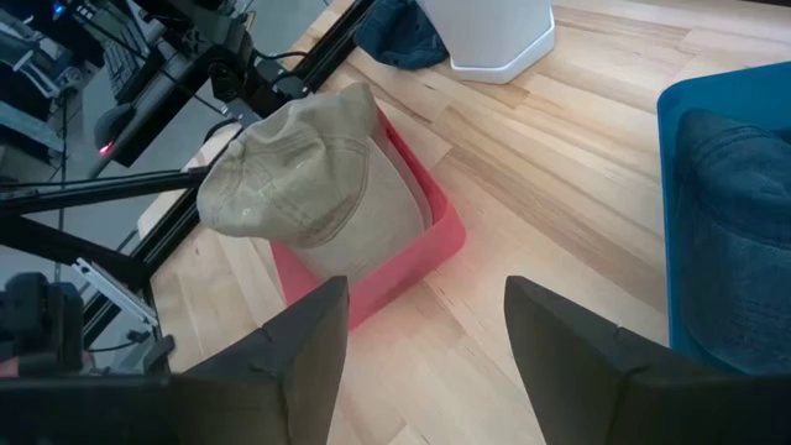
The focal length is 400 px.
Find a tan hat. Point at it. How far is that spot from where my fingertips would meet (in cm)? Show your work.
Where the fingertips would meet: pixel (431, 293), depth ≈ 10.9 cm
Tan hat: pixel (309, 187), depth ≈ 35.9 cm
Forward = object depth − fingertip depth = 35.9 − 10.9 = 25.0 cm
Right of the fingertips ≈ -8.5 cm
Down from the fingertips ≈ -5.3 cm
Distance = √(forward² + right² + down²) = √(25.0² + (-8.5)² + (-5.3)²) = 26.9 cm
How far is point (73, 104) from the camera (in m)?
4.503
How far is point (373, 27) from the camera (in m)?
0.557
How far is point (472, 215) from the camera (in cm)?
40.9
